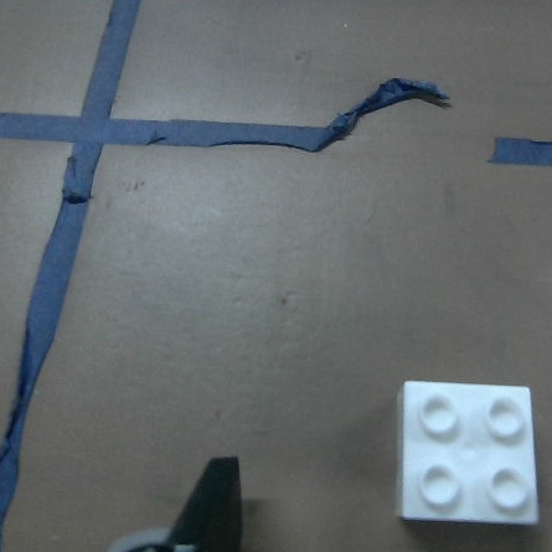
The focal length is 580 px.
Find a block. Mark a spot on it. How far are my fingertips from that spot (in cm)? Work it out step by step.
Where the fingertips would meet: at (397, 474), depth ≈ 16.0 cm
Block: at (467, 434), depth ≈ 14.1 cm
Forward = object depth - fingertip depth = 14.1 - 16.0 = -1.9 cm
Right of the fingertips ≈ 1.6 cm
Down from the fingertips ≈ -1.7 cm
Distance = √(forward² + right² + down²) = √((-1.9)² + 1.6² + (-1.7)²) = 3.0 cm
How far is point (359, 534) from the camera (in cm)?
15.0
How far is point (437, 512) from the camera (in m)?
0.134
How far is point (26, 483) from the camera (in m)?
0.154
